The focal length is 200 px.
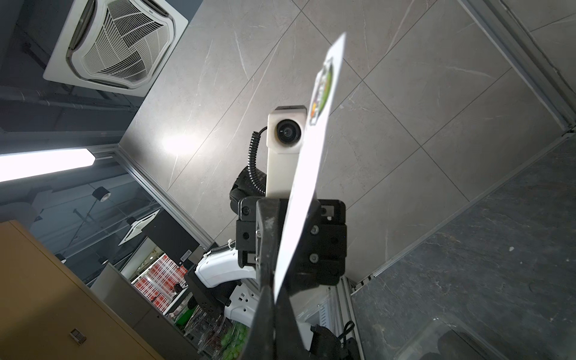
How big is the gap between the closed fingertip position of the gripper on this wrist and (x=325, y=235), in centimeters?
9.1

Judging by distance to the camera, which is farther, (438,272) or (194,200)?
(194,200)

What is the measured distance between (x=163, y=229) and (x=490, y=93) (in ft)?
3.759

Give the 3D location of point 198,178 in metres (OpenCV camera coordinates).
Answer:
(-0.277, -0.007, 0.710)

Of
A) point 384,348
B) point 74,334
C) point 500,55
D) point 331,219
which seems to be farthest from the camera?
point 74,334

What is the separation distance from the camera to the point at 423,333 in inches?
13.36

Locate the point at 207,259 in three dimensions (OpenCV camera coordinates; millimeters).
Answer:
(-140, 146, 402)

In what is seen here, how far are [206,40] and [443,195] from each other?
2.755 feet

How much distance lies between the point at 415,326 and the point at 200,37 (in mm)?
894

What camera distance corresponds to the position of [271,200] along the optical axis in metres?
0.161

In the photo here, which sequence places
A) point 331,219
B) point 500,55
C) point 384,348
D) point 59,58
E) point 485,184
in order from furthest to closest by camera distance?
1. point 59,58
2. point 485,184
3. point 500,55
4. point 384,348
5. point 331,219

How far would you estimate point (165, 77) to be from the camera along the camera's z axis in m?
0.651

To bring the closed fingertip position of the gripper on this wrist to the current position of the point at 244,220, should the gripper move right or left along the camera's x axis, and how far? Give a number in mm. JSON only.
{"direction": "left", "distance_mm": 32}

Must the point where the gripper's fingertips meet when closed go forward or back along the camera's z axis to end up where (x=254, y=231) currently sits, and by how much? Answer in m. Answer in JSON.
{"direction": "forward", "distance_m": 0.093}

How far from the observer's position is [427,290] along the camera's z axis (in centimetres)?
46.7

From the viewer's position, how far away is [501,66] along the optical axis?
52.1 cm

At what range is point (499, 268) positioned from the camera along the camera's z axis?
391 millimetres

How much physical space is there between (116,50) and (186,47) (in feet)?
4.810

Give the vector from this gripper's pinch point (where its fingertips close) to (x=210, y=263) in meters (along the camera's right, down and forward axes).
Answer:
(-0.130, 0.101, 0.298)

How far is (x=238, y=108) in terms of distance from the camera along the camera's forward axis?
64.0 cm

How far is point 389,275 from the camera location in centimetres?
57.7

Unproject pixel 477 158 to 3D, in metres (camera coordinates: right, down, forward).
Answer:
(0.570, -0.059, 0.573)

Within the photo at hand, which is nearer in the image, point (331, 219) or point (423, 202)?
point (331, 219)

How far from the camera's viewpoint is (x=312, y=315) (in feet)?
2.317

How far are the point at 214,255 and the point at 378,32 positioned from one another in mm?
661

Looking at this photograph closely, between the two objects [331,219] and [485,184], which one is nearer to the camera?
[331,219]

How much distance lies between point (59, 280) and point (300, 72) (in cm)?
243.3
